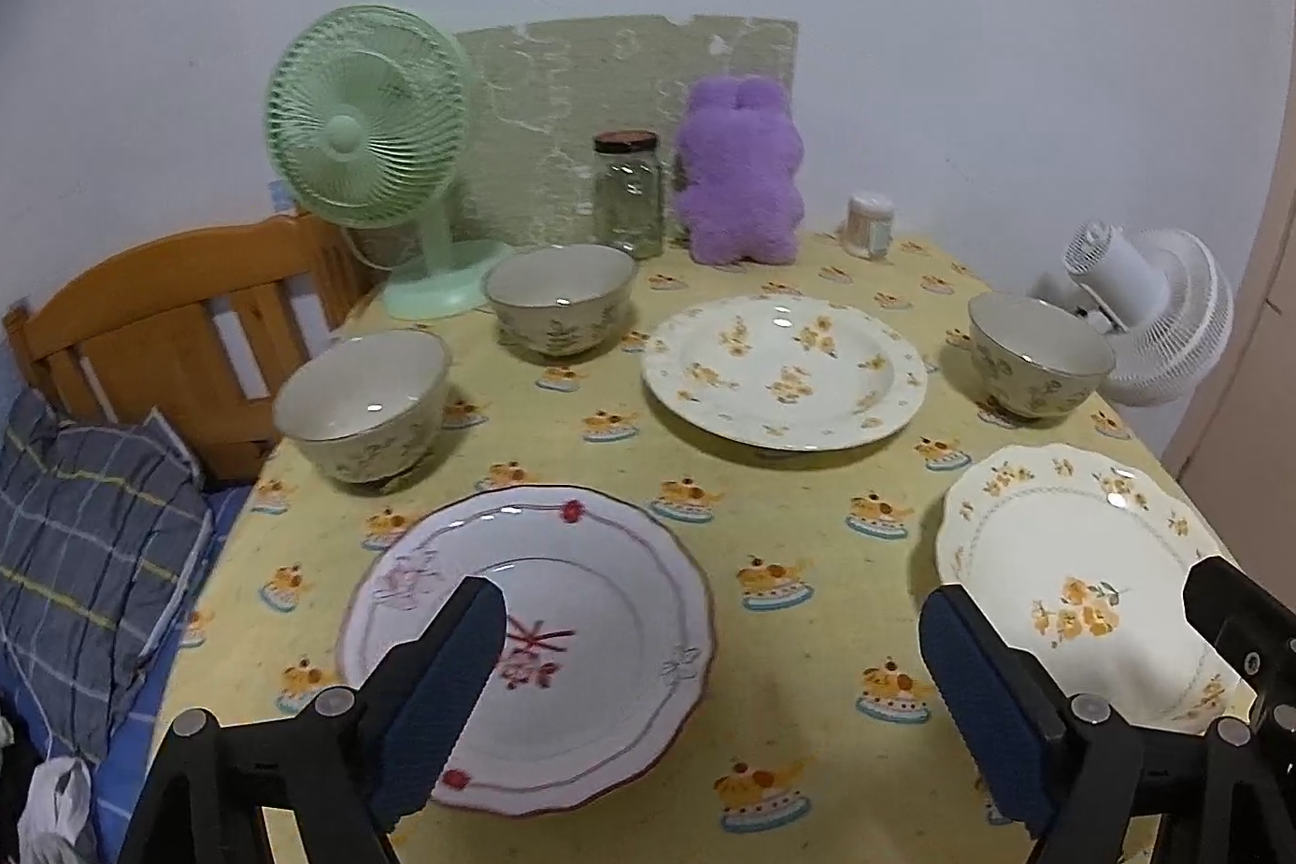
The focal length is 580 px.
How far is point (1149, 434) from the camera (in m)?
1.11
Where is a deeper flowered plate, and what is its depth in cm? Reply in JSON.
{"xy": [801, 375], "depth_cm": 44.4}
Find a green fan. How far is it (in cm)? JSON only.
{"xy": [370, 92], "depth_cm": 34.4}
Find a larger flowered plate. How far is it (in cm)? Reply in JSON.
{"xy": [599, 678], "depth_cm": 24.2}
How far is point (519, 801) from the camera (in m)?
0.17
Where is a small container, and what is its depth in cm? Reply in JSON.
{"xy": [630, 185], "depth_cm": 56.0}
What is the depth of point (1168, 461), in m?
1.09
